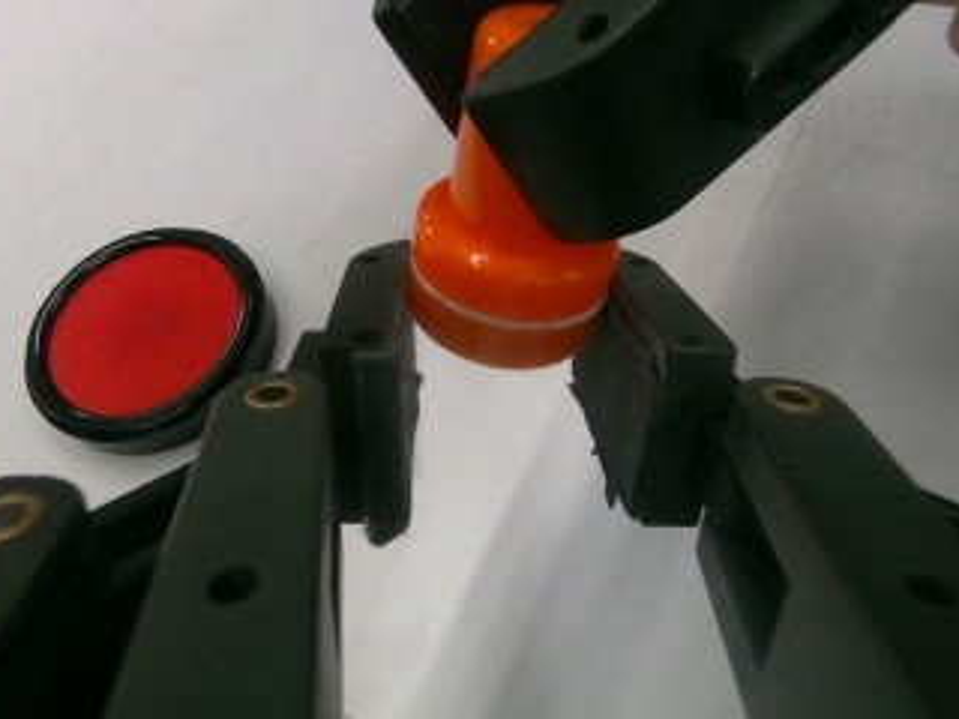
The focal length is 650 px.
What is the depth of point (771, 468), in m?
0.067
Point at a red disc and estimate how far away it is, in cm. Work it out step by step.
Location: (151, 316)
Endpoints: (70, 402), (214, 258)
Apparent size = √((214 − 70)² + (402 − 258)²) = 204 px
Physical size ≈ 5.5 cm
Distance = focal length × physical size / apparent size = 650 × 5.5 / 204 = 17.5 cm
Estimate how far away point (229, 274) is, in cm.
18.7
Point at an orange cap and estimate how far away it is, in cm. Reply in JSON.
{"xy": [507, 289], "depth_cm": 7.5}
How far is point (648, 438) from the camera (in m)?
0.086
